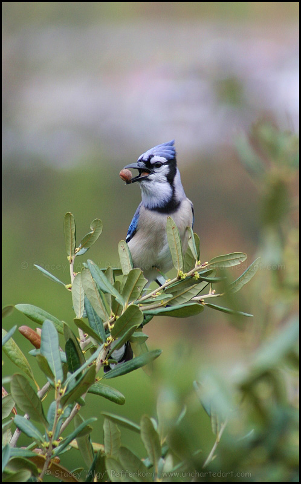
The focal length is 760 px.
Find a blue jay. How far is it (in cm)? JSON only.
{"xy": [155, 219], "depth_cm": 83.0}
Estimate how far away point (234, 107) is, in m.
0.395
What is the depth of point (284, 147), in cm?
39.9
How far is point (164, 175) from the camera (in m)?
0.832
